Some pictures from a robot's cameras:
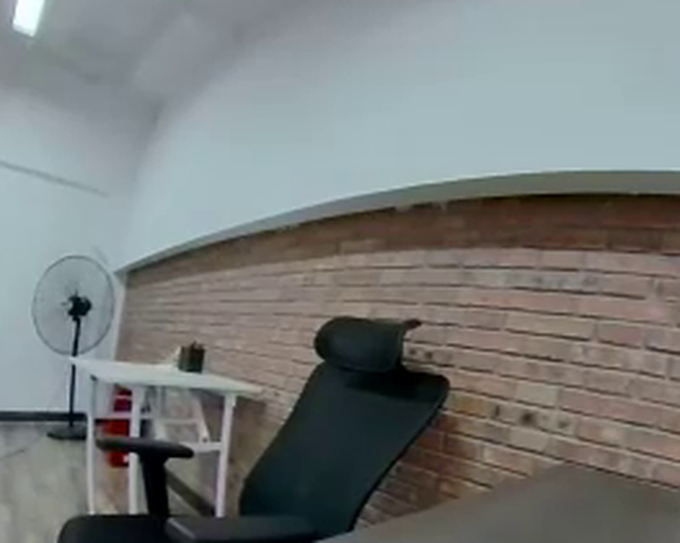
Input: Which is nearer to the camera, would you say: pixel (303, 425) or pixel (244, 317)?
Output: Pixel (303, 425) is nearer.
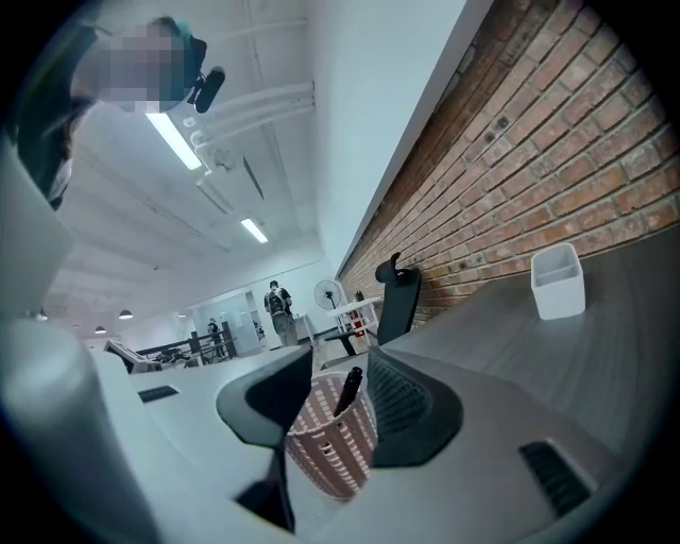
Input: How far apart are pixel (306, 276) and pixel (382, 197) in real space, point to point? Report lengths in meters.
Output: Looks like 4.10 m.
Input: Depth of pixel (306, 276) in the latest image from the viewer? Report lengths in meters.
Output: Close to 4.84 m.
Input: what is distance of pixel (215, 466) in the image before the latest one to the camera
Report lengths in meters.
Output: The depth is 1.95 m.
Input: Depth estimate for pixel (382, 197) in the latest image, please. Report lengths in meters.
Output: Approximately 1.02 m.
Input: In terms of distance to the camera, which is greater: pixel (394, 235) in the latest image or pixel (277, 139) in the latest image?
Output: Pixel (277, 139) in the latest image sits farther back.
